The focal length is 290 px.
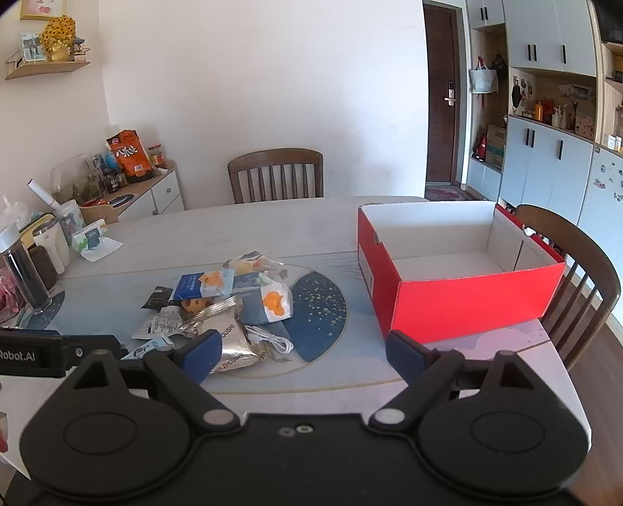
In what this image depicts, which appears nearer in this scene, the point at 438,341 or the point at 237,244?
the point at 438,341

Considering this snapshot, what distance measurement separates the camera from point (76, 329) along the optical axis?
400mm

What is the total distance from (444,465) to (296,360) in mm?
325

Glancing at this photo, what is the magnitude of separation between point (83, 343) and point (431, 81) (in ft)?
10.903

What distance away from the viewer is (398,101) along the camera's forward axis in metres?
1.175

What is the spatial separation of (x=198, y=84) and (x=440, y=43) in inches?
104.09

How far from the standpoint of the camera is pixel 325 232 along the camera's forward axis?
621mm

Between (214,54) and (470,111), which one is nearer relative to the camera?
(214,54)

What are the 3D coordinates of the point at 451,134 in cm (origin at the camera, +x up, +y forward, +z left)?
(146.7, 270.5, -162.6)

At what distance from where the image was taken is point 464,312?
316mm

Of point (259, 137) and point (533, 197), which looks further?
point (533, 197)

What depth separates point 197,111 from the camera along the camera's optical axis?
116.5 centimetres

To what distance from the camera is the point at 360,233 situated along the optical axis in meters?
0.460

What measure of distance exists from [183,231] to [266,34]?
1002mm

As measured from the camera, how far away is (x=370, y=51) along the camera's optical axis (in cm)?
103.8

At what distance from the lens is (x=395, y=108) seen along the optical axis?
1.196 metres

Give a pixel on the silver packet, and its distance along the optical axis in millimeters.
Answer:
(230, 343), 341 millimeters

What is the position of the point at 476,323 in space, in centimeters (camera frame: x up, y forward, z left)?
(-7.5, 33.1, -22.5)
